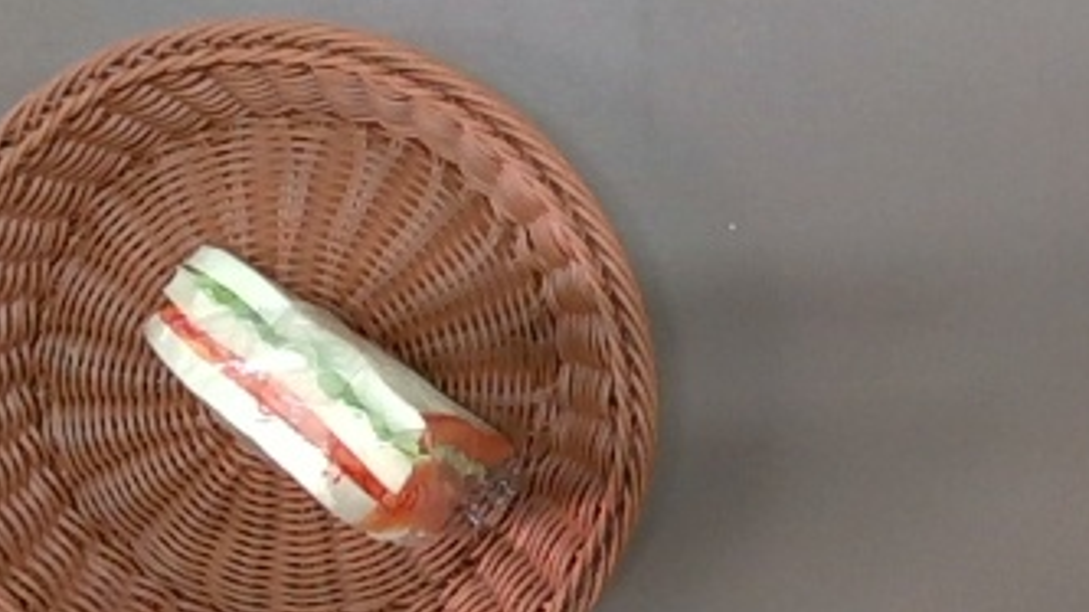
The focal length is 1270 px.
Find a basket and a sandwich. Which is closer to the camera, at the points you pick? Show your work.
Basket: pixel (63, 548), depth ≈ 53.3 cm
Sandwich: pixel (328, 397), depth ≈ 44.4 cm
Compare the depths: 44.4 < 53.3
Closer: sandwich
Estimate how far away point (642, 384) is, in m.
0.490
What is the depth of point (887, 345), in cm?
54.5
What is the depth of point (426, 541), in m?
0.545
